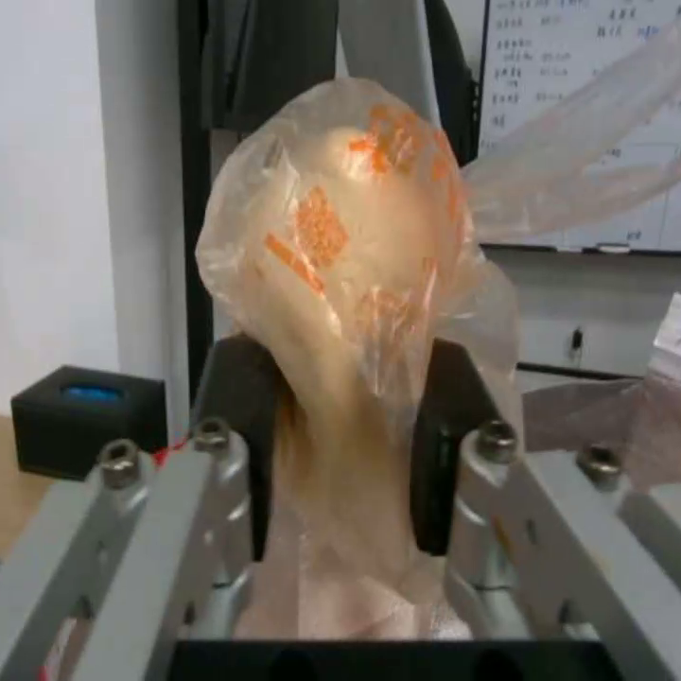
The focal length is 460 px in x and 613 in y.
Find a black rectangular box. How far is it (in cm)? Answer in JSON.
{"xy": [77, 410], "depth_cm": 69.2}
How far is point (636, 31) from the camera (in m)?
2.13
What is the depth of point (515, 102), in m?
2.30
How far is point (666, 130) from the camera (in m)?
2.22
